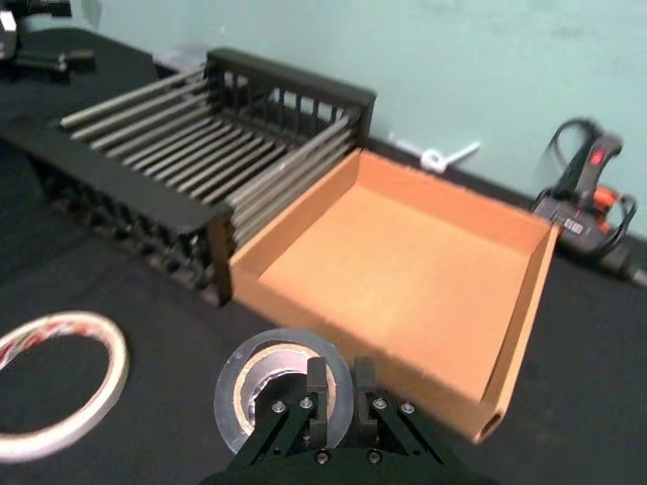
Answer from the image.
Estimate the distance from the camera to the brown box at (536,293).
a) 0.131 meters b) 0.609 meters c) 0.061 meters d) 0.282 meters
d
Depth ordering question: the spot at (201,430) in front of the spot at (137,217) relative to the camera?
a) Yes b) No
a
What's the range from the camera to the spot at (534,259)?
a) 1.619 meters b) 0.748 meters c) 3.507 meters d) 0.345 meters
d
Tell me: the spot at (388,425) or the spot at (179,404), which is nearer the camera?
a) the spot at (388,425) b) the spot at (179,404)
a
